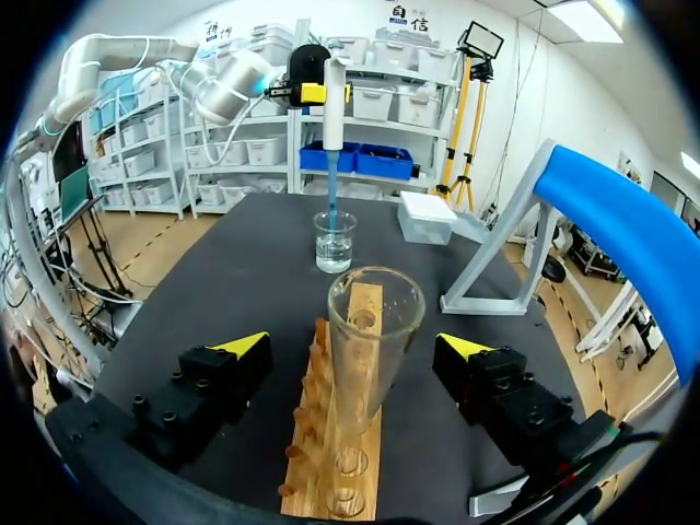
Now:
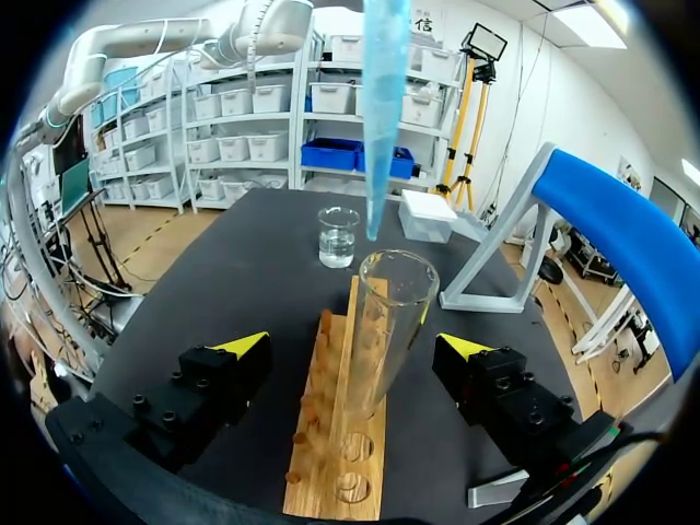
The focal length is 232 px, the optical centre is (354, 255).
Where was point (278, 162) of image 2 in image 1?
[277, 166]
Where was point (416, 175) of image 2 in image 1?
[415, 176]
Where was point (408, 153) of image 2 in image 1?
[407, 154]
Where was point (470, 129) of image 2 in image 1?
[469, 128]
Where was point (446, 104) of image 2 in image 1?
[444, 103]
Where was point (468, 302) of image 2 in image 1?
[469, 305]
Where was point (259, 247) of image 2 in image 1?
[256, 253]
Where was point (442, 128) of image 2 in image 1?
[441, 128]
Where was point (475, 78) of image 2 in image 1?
[472, 76]
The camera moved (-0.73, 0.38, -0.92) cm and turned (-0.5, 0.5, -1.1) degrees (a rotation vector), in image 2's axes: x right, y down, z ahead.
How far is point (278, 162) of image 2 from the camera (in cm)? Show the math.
In image 1: (277, 166)
Lens distortion: too large to triangulate
Depth ≈ 169.9 cm
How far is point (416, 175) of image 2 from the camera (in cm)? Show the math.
In image 1: (415, 176)
Lens distortion: small
With the camera's turn undone = (415, 176) rotated by (0.5, -0.5, 1.1) degrees = (415, 175)
Shift in x = 415 - 416 = -1 px, too small to triangulate
Depth ≈ 173.9 cm
